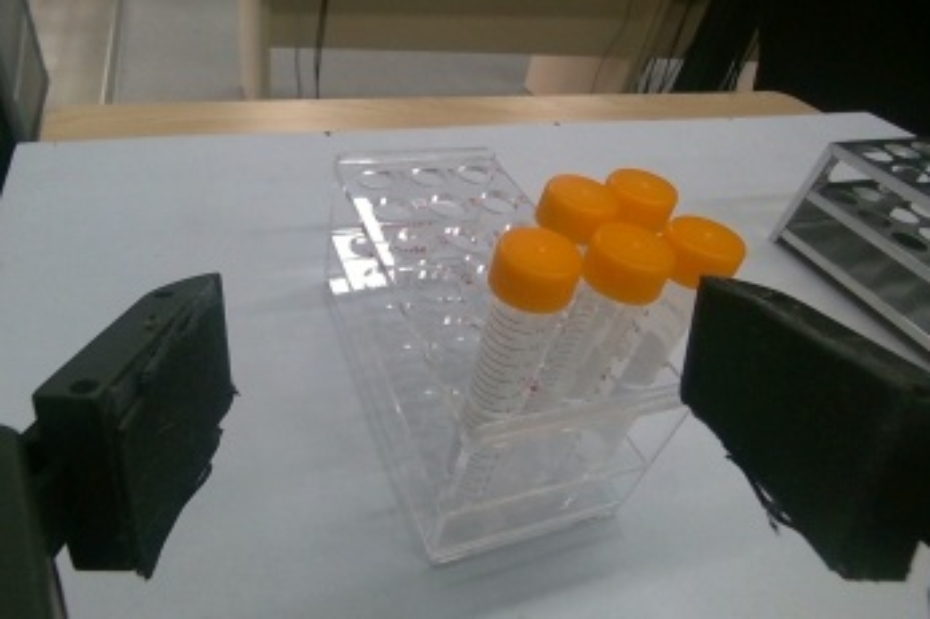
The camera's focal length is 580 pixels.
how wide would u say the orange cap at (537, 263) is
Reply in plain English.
Something like 1.9cm.
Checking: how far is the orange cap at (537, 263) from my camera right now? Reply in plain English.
I'd estimate 13.3cm.
